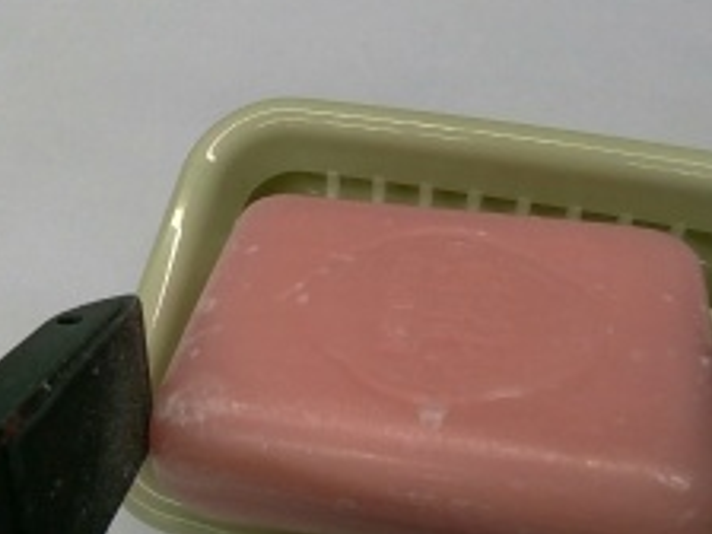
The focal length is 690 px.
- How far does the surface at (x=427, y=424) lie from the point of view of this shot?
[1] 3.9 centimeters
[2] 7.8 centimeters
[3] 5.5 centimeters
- 2
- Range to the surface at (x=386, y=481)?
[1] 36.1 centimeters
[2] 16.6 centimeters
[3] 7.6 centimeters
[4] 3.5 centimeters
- 3
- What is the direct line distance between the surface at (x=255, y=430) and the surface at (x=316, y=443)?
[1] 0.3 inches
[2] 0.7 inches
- 1
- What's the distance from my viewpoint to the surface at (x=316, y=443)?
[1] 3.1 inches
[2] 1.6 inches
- 1
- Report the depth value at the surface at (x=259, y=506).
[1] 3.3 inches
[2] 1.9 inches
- 1
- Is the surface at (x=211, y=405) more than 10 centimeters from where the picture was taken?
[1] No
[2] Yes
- 1
